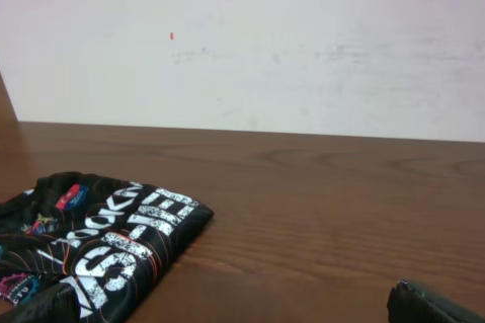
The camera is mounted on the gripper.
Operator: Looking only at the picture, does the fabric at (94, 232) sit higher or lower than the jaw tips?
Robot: Higher
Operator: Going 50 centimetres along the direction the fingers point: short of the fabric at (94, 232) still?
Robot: No
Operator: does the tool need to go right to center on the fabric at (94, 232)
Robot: No
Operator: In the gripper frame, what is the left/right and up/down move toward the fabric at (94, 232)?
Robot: 13.7 centimetres left; 11.3 centimetres down
